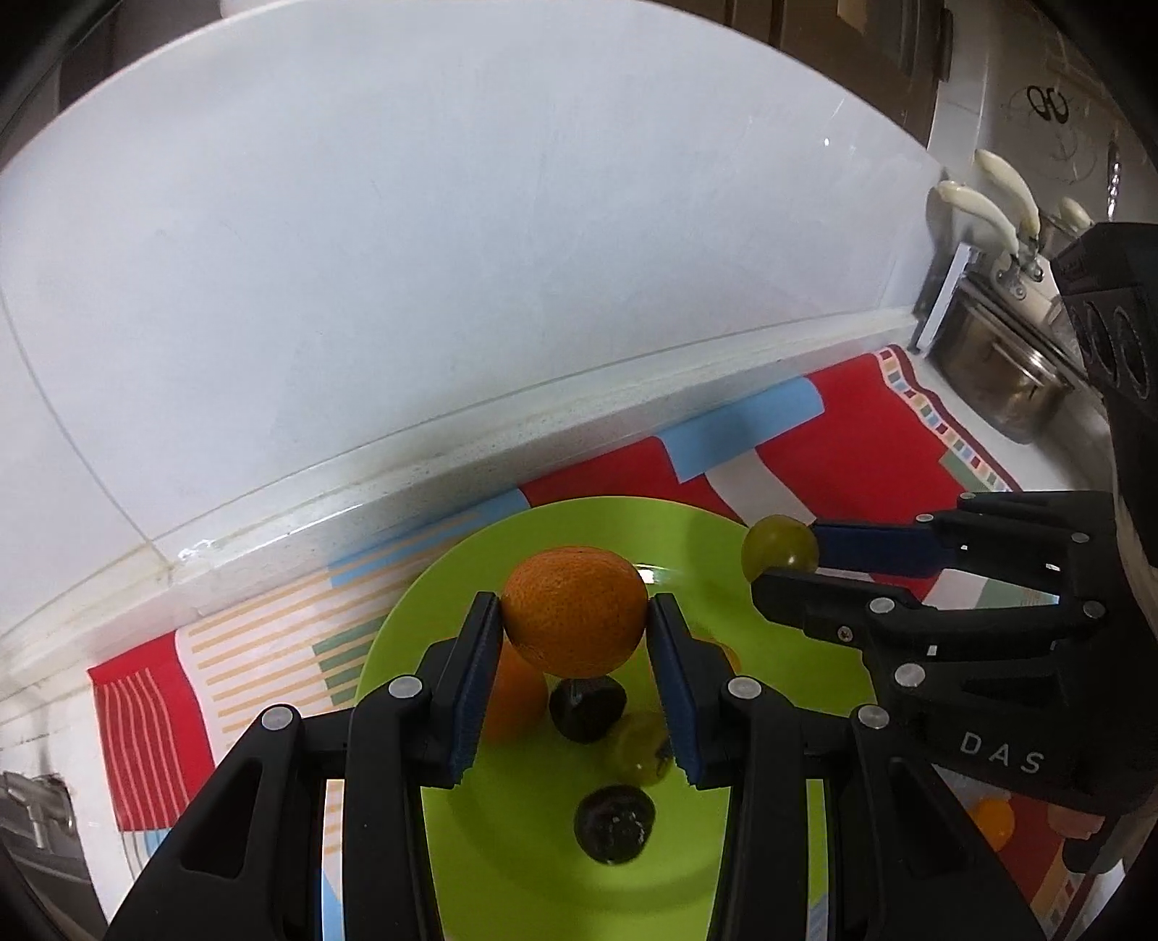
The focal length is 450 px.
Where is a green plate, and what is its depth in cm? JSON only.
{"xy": [492, 857], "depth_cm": 11.9}
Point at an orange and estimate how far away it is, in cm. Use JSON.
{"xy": [572, 602], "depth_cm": 10.2}
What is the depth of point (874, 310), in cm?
34.4
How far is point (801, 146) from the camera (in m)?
0.168
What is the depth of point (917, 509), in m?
0.249
